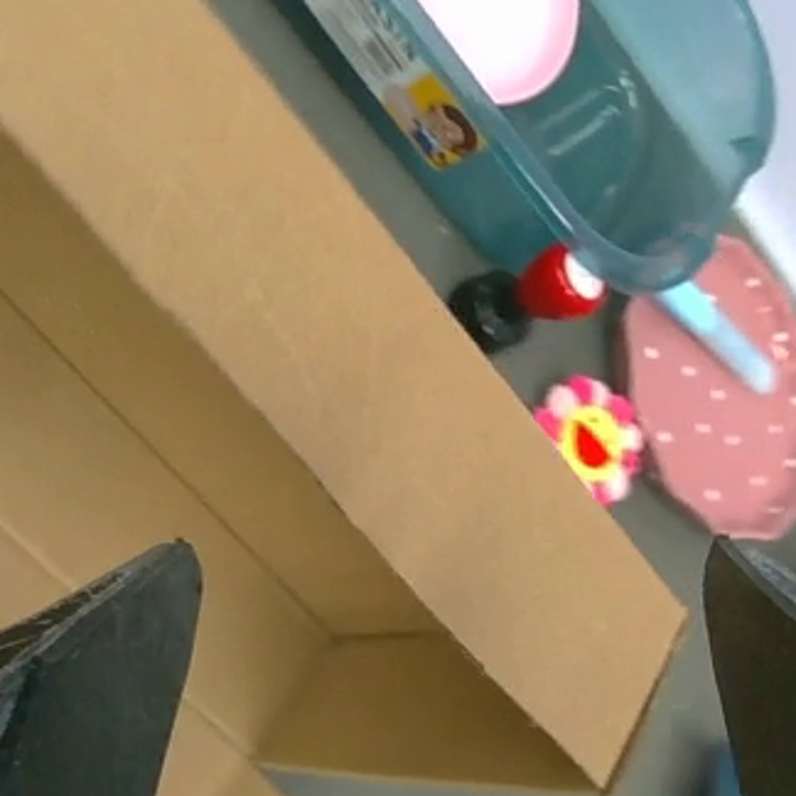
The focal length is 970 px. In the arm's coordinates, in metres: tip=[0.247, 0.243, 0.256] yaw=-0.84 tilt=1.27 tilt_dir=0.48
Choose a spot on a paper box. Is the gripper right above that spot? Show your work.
Paper box: pixel (45, 308)
Going straight down, the gripper lands at: (23, 653)
Gap right in the image ≈ -0.013 m (as if seen from straight overhead; perspective puts the point's pixel right of the landing spot)
Gap up in the image ≈ 0.117 m
Image right, in the arm's axes = (cos(yaw), sin(yaw)) = (cos(-0.84), sin(-0.84)) = (0.667, -0.745)
Image up, in the arm's axes = (-sin(yaw), cos(yaw)) = (0.745, 0.667)
Move = gap right × image right + gap up × image up = -0.013 × (0.667, -0.745) + 0.117 × (0.745, 0.667) = (0.078, 0.088) m
New position = tip + move = (0.247, 0.243) + (0.078, 0.088) = (0.325, 0.331) m
Length of the move = √(0.078² + 0.088²) = 0.118 m
Lined up (within 0.02 m)? 0.118 ≥ 0.02, so no
